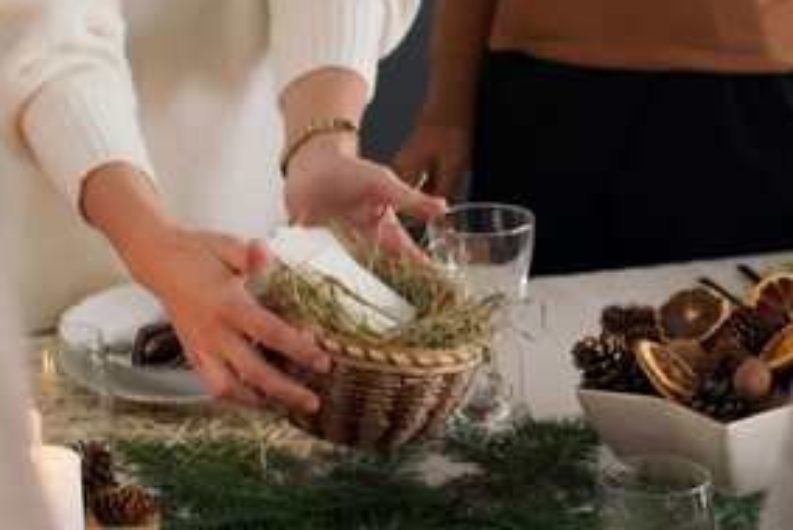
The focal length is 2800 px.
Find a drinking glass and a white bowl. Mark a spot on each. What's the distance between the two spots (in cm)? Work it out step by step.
Drinking glass: pixel (486, 276), depth ≈ 261.3 cm
White bowl: pixel (693, 436), depth ≈ 238.5 cm
Offset in the image plane ≈ 22.7 cm
Depth offset = 261.3 - 238.5 = 22.8 cm
Total distance = sqrt(offset in the image plane^2 + depth offset^2) = sqrt(22.7^2 + 22.8^2) = 32.2 cm
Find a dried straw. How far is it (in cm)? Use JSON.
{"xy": [399, 276], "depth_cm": 253.5}
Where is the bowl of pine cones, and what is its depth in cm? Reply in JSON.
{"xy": [701, 377], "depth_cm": 244.9}
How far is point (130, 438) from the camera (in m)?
2.500
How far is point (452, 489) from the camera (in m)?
2.404
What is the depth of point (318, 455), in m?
2.483
